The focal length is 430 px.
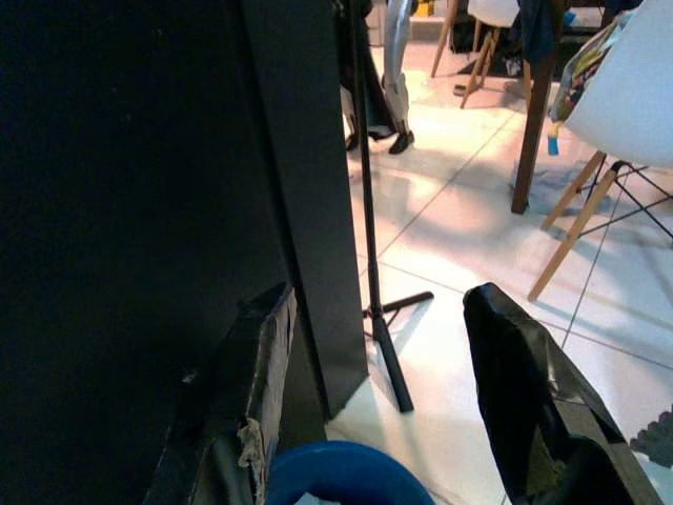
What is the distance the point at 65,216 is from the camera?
0.34 metres

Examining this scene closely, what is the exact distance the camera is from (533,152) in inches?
49.30

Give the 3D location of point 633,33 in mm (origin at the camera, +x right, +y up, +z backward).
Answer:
(476, 343, -688)

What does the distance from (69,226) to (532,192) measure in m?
1.41

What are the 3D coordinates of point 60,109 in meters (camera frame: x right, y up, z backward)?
(-0.205, 0.101, -0.315)

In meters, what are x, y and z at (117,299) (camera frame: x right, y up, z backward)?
(-0.206, -0.049, -0.399)

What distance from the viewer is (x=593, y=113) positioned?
2.637 ft

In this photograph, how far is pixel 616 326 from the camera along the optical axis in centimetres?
100.0

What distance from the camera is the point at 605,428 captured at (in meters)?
0.07

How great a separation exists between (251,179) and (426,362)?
2.191 ft

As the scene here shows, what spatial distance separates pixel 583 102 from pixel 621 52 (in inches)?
4.21

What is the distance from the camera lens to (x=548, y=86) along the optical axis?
114.0 cm

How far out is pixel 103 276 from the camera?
0.38m

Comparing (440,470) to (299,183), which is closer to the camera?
(299,183)

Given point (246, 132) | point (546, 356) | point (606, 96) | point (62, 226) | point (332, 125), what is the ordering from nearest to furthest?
point (546, 356)
point (62, 226)
point (246, 132)
point (332, 125)
point (606, 96)

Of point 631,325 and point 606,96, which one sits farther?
point 631,325

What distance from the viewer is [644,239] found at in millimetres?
1225

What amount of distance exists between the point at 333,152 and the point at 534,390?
0.59 meters

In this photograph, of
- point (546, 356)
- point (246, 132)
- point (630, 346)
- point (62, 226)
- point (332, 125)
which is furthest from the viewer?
point (630, 346)

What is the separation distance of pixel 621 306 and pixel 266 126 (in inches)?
39.06

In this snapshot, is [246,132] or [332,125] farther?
[332,125]

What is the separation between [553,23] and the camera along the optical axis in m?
1.04

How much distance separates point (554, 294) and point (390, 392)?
0.51 meters
